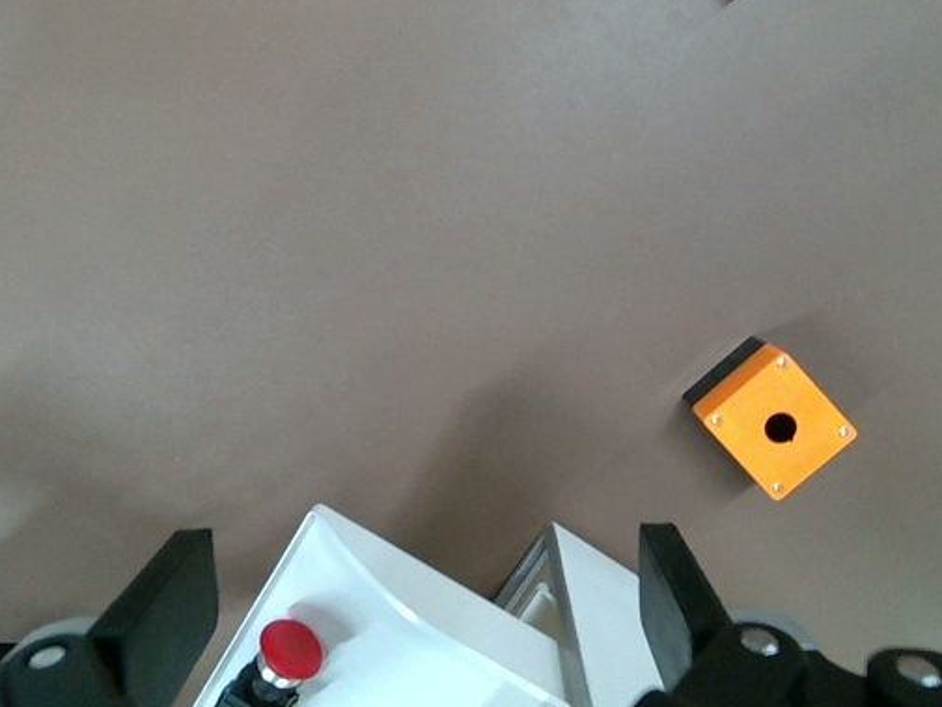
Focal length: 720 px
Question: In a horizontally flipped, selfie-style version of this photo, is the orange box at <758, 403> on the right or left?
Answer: left

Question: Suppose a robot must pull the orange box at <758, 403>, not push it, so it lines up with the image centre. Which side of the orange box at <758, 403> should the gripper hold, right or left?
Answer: left

